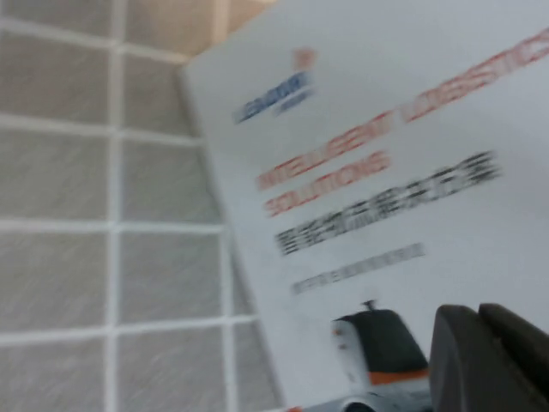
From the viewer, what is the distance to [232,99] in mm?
269

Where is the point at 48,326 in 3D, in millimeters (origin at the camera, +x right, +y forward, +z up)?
(-89, 208, -45)

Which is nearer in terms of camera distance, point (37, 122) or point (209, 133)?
point (37, 122)

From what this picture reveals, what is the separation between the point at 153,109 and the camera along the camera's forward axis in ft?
0.842

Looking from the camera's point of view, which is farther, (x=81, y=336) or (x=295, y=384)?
(x=295, y=384)

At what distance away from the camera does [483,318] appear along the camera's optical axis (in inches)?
4.03

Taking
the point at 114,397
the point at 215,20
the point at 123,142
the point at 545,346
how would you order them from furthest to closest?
1. the point at 215,20
2. the point at 123,142
3. the point at 114,397
4. the point at 545,346

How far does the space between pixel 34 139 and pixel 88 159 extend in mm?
23

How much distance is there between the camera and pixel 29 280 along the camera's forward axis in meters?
0.209

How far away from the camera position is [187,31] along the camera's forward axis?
278 mm

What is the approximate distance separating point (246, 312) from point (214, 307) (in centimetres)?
1.6

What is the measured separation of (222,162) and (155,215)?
0.043 meters

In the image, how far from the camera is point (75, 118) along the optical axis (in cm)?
23.7

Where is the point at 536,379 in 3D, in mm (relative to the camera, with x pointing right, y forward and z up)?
(43, 85, -27)

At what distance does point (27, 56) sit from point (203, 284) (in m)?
0.130

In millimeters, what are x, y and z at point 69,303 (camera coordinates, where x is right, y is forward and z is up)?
(-83, 214, -37)

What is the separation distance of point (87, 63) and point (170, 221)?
84mm

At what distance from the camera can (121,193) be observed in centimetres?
23.7

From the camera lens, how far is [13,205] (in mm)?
214

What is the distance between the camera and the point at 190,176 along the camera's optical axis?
256mm

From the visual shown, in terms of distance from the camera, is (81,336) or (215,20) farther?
(215,20)

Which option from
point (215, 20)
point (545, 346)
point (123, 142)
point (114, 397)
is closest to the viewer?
point (545, 346)

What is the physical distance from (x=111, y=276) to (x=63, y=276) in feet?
0.063
